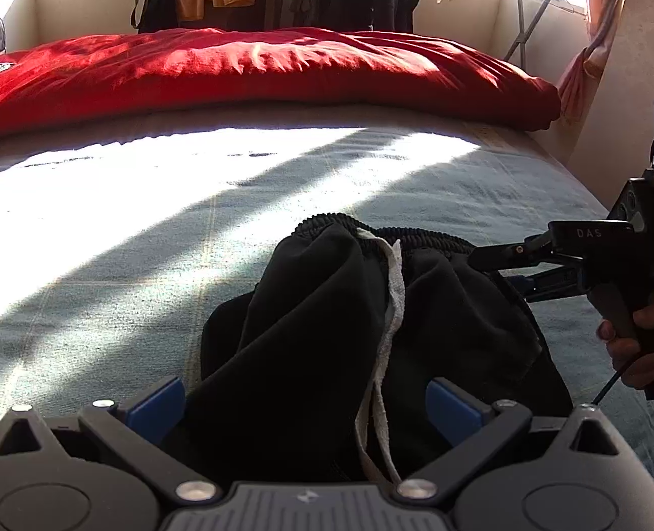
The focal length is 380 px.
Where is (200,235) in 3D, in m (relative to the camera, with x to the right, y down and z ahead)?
(-0.130, -0.032, 0.374)

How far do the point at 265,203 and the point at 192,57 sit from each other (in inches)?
16.83

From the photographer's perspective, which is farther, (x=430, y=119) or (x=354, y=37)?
(x=354, y=37)

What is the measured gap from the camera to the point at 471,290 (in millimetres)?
238

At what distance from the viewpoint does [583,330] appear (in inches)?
13.76

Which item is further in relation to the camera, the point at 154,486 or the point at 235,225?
the point at 235,225

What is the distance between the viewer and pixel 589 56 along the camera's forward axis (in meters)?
1.372

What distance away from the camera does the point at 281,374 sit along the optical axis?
180 millimetres

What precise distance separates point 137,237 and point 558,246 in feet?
1.268

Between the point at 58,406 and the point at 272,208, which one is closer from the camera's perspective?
the point at 58,406

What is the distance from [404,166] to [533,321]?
14.07 inches

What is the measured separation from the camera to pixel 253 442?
17.1cm

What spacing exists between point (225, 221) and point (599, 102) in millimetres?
1962

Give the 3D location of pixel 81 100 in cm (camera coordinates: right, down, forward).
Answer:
(-45.4, -32.3, 55.1)

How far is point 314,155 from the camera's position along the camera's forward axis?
0.536 metres

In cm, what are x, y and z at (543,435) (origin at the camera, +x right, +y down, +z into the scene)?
(5.4, 4.0, 7.4)

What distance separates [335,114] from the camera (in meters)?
0.672

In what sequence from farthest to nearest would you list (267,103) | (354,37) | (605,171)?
(605,171) → (354,37) → (267,103)

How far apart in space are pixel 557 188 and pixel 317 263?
0.622m

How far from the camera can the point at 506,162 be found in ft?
2.139

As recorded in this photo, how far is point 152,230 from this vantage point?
37.2cm

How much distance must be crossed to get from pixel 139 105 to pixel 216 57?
17.4cm

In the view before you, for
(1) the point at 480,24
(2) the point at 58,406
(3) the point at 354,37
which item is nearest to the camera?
(2) the point at 58,406
